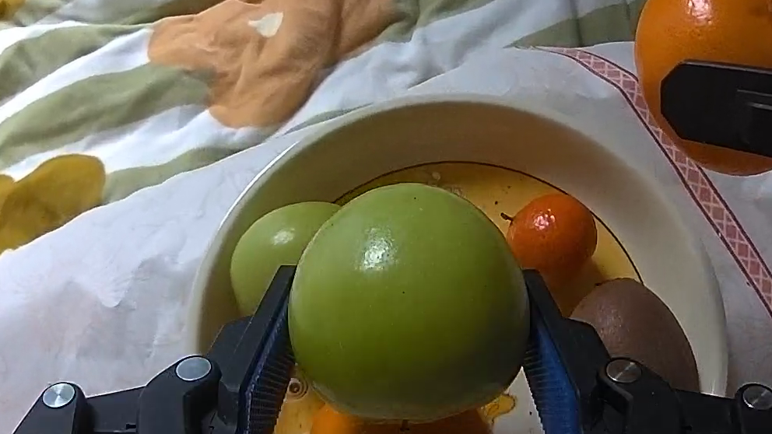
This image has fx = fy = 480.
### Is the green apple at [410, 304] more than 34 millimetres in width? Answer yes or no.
Yes

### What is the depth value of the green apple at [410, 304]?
The depth is 8.0 centimetres.

